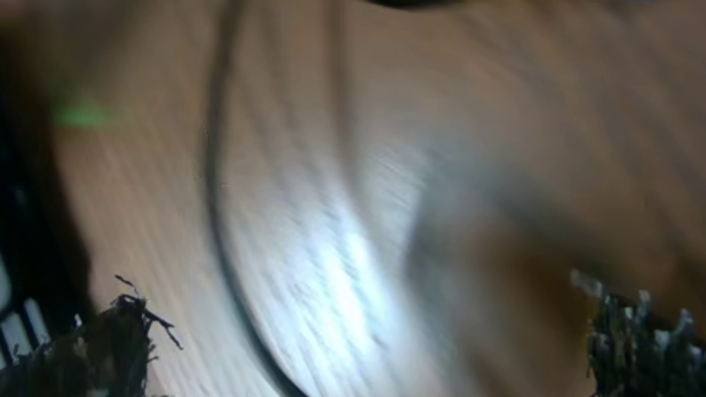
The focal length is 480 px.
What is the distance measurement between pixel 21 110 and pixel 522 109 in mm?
237

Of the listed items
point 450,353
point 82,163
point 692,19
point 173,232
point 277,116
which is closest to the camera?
point 692,19

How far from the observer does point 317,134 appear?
165 millimetres

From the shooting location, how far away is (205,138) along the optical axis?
0.611ft

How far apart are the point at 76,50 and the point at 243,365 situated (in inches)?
6.33

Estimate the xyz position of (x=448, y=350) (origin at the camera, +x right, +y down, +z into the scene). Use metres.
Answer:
(0.030, 0.047, 0.149)

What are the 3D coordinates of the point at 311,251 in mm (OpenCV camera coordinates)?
(-14, 18, 168)

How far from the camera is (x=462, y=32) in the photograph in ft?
0.47

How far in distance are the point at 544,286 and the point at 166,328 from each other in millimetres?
147

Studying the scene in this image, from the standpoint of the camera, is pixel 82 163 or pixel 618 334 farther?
pixel 82 163

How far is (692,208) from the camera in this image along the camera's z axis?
0.396 feet

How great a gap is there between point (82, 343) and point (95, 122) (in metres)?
0.16

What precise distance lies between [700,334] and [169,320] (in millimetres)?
181

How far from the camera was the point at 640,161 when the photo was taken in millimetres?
125

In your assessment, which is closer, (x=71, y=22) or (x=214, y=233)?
(x=214, y=233)

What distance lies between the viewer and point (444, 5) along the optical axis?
0.14 m

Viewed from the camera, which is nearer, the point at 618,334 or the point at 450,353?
the point at 618,334

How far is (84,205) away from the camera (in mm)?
217

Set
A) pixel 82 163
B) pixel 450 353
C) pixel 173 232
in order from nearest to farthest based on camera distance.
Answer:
pixel 450 353 → pixel 173 232 → pixel 82 163

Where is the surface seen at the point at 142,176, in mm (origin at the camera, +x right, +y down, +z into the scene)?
(-88, -9, 201)

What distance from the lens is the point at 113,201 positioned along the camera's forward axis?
209 mm

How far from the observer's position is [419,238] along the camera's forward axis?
151 millimetres

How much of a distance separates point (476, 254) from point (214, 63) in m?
0.12
